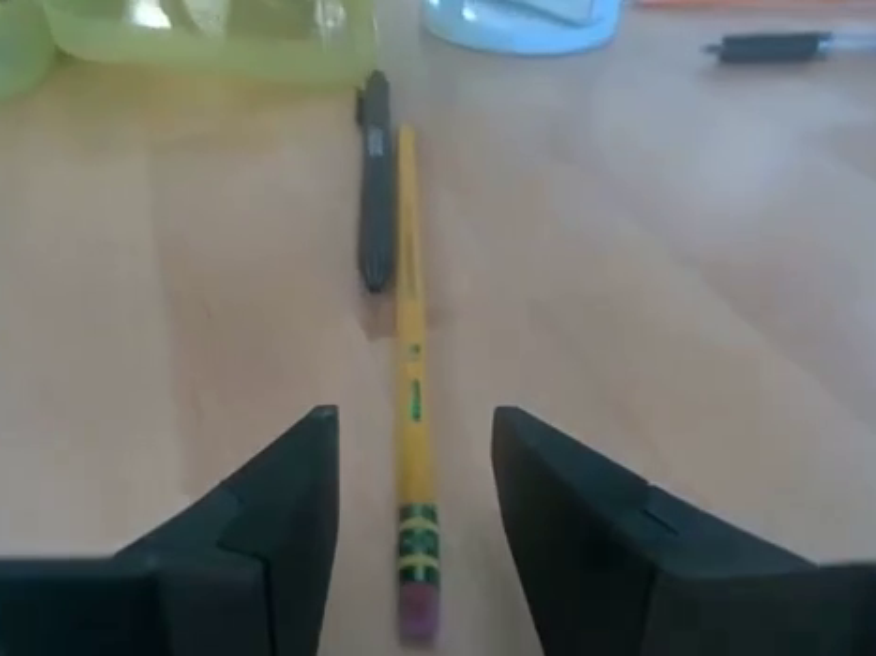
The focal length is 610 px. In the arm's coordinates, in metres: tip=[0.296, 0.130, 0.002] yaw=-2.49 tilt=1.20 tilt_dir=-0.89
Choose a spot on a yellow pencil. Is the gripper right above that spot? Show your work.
Yellow pencil: pixel (413, 432)
Spot straight below the gripper: (425, 485)
Gap right in the picture ≈ -0.002 m
Gap up in the picture ≈ 0.014 m
Picture right, in the arm's axes = (cos(yaw), sin(yaw)) = (cos(-2.49), sin(-2.49)) = (-0.795, -0.606)
Picture up, in the arm's axes = (-sin(yaw), cos(yaw)) = (0.606, -0.795)
Move = gap right × picture right + gap up × picture up = -0.002 × (-0.795, -0.606) + 0.014 × (0.606, -0.795) = (0.010, -0.010) m
New position = tip + move = (0.296, 0.130) + (0.010, -0.010) = (0.306, 0.120) m
Distance to move = √(0.010² + (-0.010)²) = 0.014 m
Lined up (within 0.02 m)? 0.014 < 0.02, so yes
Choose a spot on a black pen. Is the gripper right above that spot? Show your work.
Black pen: pixel (374, 178)
Spot straight below the gripper: (425, 485)
Gap right in the picture ≈ -0.009 m
Gap up in the picture ≈ 0.116 m
Picture right, in the arm's axes = (cos(yaw), sin(yaw)) = (cos(-2.49), sin(-2.49)) = (-0.795, -0.606)
Picture up, in the arm's axes = (-sin(yaw), cos(yaw)) = (0.606, -0.795)
Move = gap right × picture right + gap up × picture up = -0.009 × (-0.795, -0.606) + 0.116 × (0.606, -0.795) = (0.077, -0.087) m
New position = tip + move = (0.296, 0.130) + (0.077, -0.087) = (0.373, 0.043) m
Distance to move = √(0.077² + (-0.087)²) = 0.116 m
Lined up (within 0.02 m)? 0.116 ≥ 0.02, so no
